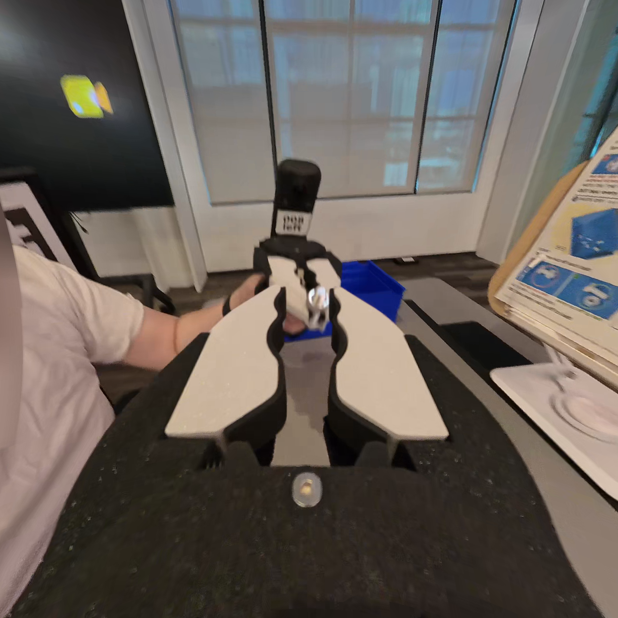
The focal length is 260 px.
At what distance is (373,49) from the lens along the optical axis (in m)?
2.323

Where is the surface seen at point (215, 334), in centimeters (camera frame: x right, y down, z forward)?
(-3.3, 0.9, 9.2)

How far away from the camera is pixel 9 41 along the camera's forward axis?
3.513 ft

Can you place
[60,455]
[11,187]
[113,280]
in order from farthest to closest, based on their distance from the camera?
1. [113,280]
2. [11,187]
3. [60,455]

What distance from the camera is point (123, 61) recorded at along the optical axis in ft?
3.824

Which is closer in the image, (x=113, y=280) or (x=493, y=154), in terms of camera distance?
(x=113, y=280)

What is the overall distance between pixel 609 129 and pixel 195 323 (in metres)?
4.898

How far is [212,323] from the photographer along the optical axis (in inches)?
17.13

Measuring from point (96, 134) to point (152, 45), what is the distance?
1.481 meters

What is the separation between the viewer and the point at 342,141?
2.634m

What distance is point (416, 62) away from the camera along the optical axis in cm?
241.0

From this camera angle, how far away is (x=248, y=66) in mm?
2257

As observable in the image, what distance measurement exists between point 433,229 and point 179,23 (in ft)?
10.008

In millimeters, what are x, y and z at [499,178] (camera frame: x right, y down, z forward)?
(2122, -1457, 2895)

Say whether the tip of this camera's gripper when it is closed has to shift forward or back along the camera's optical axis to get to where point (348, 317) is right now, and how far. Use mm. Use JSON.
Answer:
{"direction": "back", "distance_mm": 40}

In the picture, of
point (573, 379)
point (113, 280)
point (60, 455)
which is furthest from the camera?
point (113, 280)

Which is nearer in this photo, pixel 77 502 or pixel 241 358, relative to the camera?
pixel 77 502

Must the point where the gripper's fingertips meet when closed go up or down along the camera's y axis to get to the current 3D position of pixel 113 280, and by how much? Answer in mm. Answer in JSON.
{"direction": "up", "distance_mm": 175}

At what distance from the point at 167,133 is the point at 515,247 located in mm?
2708

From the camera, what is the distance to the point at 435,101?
8.453 ft

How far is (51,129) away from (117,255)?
1747mm

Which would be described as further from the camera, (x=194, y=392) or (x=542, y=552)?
(x=194, y=392)

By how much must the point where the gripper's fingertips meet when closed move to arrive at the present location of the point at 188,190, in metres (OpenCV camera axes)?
(-1.185, -1.160, 2.415)

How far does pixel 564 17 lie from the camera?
2.102 meters

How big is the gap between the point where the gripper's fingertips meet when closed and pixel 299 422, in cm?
32.1

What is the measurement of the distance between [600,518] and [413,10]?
11.358ft

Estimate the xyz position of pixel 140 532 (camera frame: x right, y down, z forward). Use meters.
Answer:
(-0.028, 0.037, 0.043)
